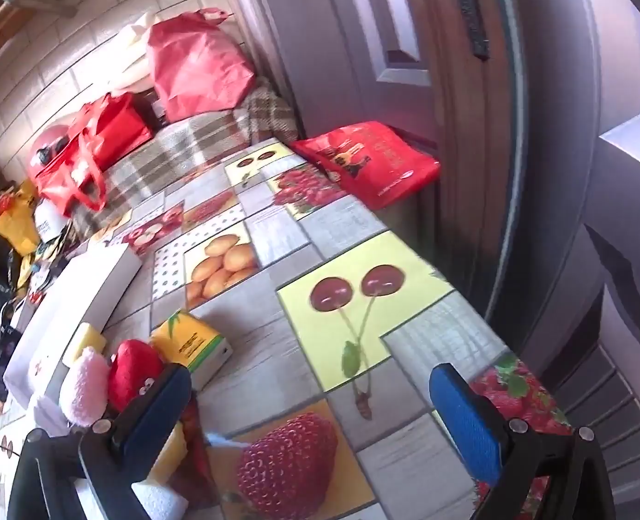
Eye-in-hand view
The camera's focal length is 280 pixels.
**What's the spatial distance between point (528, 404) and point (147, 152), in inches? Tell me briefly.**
Straight-line distance, point (528, 404) to point (147, 152): 34.2 inches.

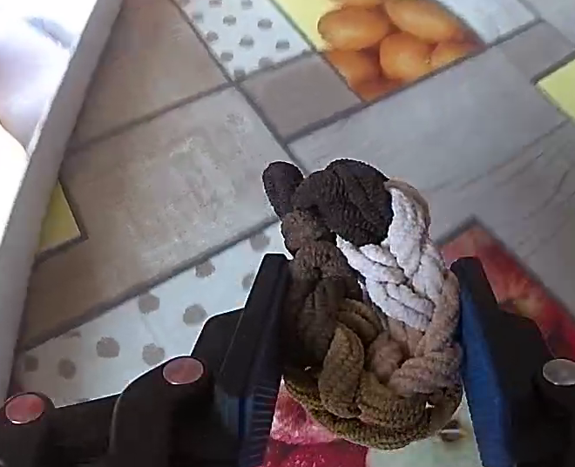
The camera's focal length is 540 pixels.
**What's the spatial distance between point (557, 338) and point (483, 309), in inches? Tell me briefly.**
Straight-line distance, point (557, 338) to point (483, 309): 5.9 inches.

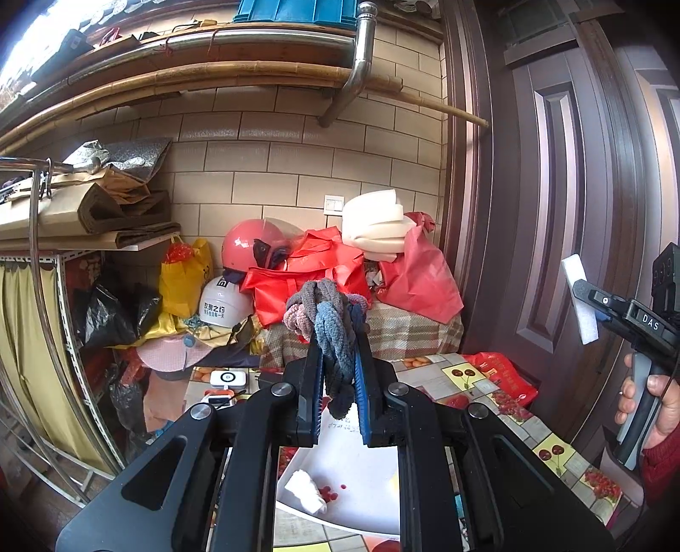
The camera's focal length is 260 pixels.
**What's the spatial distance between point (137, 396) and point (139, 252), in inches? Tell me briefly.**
Straight-line distance, point (137, 396) to point (139, 252): 23.3 inches.

